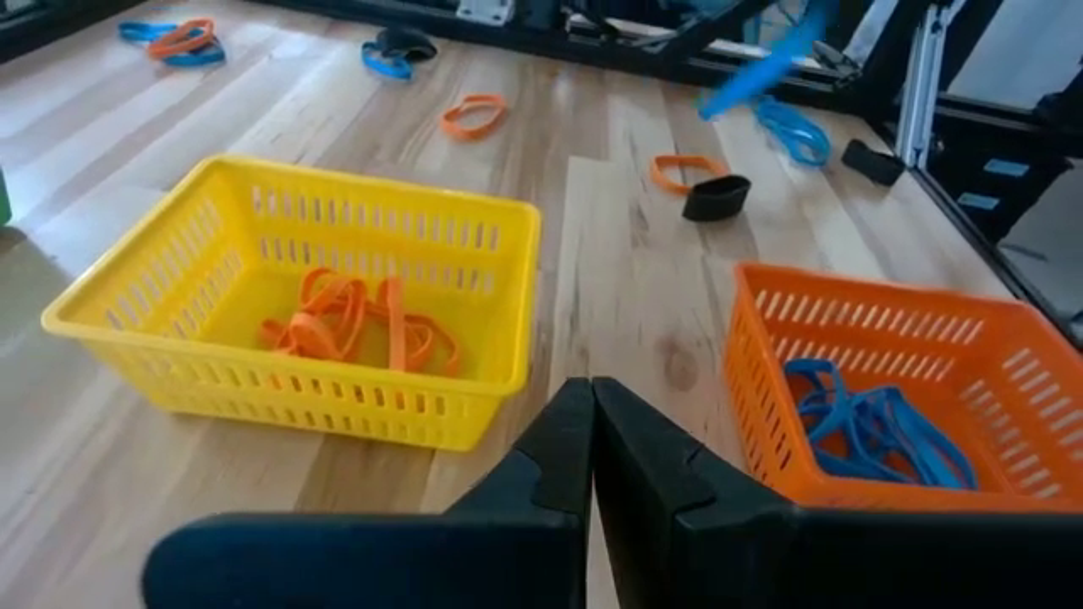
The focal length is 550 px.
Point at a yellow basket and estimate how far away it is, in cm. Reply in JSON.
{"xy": [261, 220], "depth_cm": 25.9}
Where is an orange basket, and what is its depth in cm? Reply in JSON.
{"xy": [984, 366], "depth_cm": 27.0}
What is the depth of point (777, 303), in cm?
25.8
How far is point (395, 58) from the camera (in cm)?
48.4
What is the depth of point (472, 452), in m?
0.22
